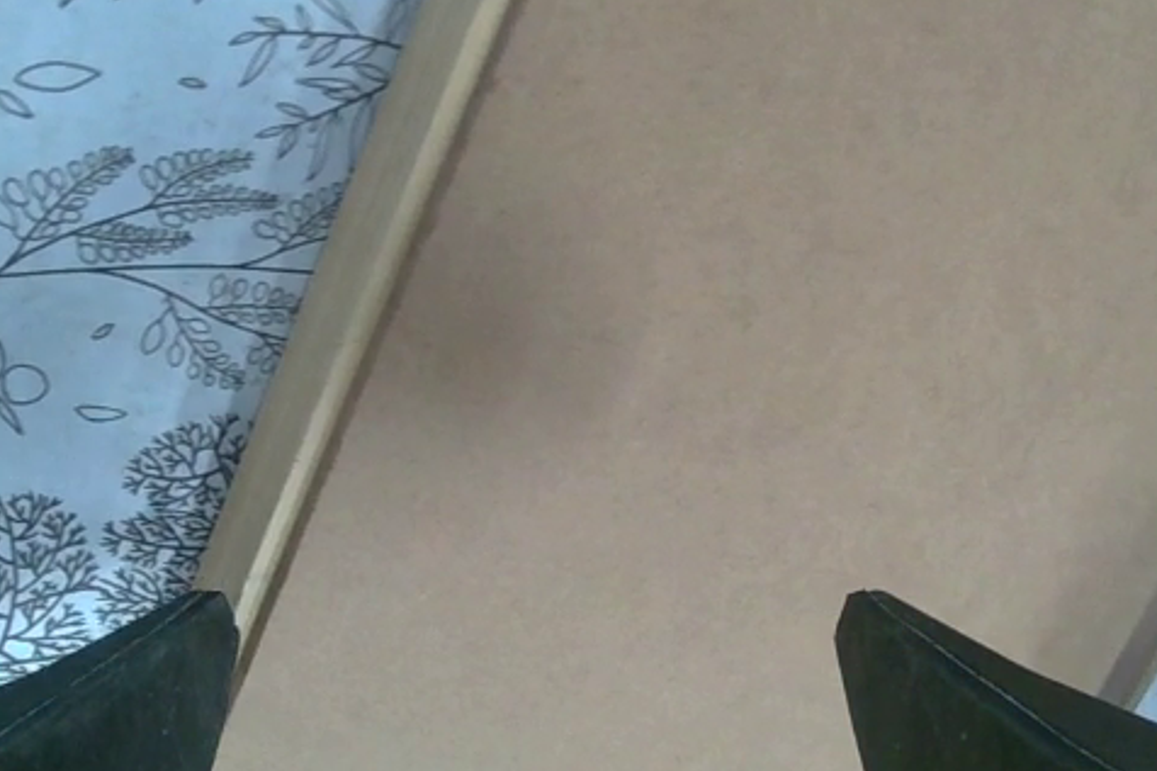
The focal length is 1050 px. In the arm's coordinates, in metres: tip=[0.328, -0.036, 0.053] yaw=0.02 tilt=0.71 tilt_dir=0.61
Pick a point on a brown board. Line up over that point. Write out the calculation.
Brown board: pixel (949, 156)
Going straight down, the gripper lands at: (425, 504)
Error right in the picture ≈ 0.123 m
Error up in the picture ≈ 0.044 m
Picture right, in the arm's axes = (cos(yaw), sin(yaw)) = (cos(0.02), sin(0.02)) = (1.000, 0.020)
Picture up, in the arm's axes = (-sin(yaw), cos(yaw)) = (-0.020, 1.000)
Move = error right × picture right + error up × picture up = 0.123 × (1.000, 0.020) + 0.044 × (-0.020, 1.000) = (0.122, 0.046) m
Target = tip + move = (0.328, -0.036) + (0.122, 0.046) = (0.450, 0.010) m
Length of the move = √(0.122² + 0.046²) = 0.130 m
Lined up before the move (within 0.02 m)? 0.130 ≥ 0.02, so no
